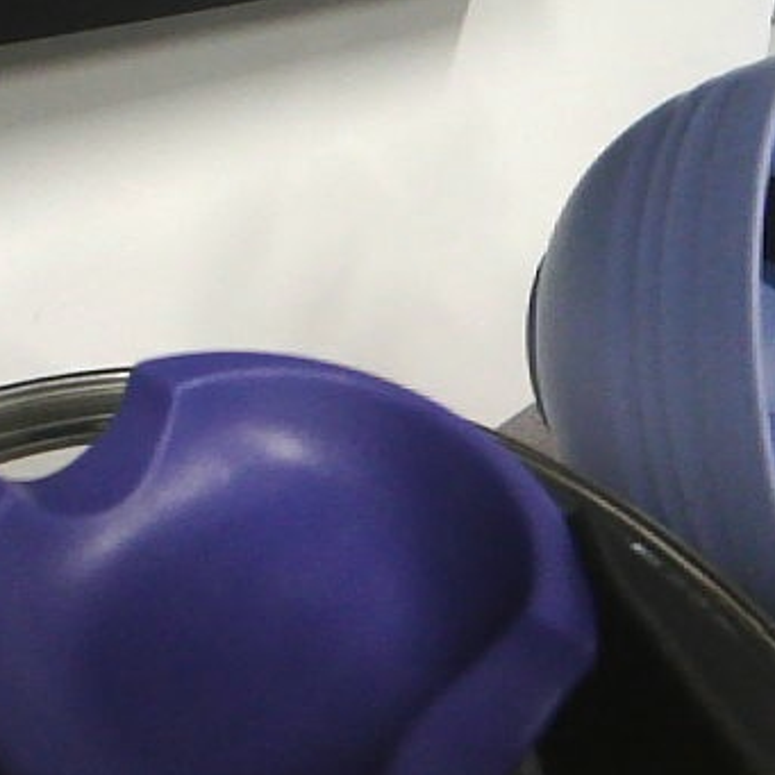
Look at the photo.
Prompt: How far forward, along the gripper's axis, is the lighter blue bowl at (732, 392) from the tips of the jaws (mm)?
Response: 104 millimetres

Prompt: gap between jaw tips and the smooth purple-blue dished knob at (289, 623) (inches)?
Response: 0.8 inches

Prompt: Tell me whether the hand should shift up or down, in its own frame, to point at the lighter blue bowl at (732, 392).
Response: down

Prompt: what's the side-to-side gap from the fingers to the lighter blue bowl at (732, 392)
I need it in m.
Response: 0.095 metres right

